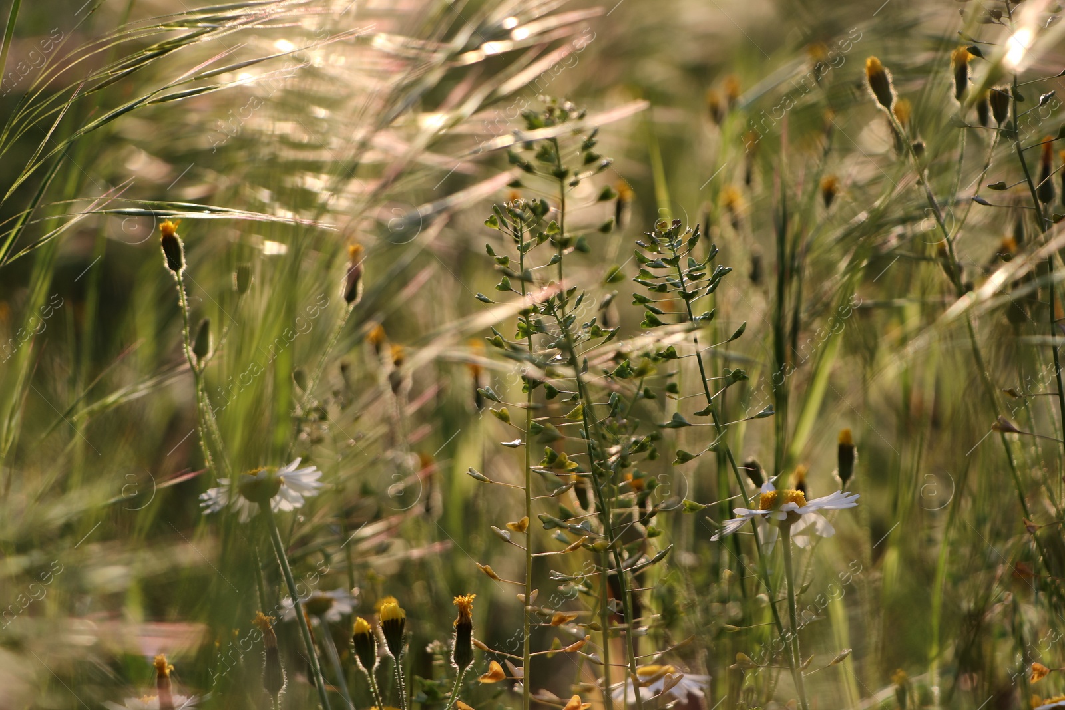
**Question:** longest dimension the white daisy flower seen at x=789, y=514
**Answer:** 3.4 centimeters

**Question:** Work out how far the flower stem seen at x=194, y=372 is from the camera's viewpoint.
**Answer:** 28.8 centimeters

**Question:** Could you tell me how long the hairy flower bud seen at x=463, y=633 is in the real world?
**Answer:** 1.7 centimeters

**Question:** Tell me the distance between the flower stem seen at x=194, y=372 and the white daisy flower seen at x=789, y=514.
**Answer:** 13.7 centimeters

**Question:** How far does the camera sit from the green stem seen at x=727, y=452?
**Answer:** 28.4 centimeters

